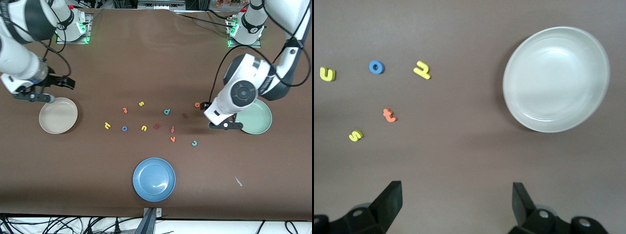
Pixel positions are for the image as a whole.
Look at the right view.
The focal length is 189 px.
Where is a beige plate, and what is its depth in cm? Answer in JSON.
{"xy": [556, 79], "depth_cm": 37.2}
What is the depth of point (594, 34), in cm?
35.3
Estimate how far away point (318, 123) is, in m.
0.406
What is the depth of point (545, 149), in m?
0.422
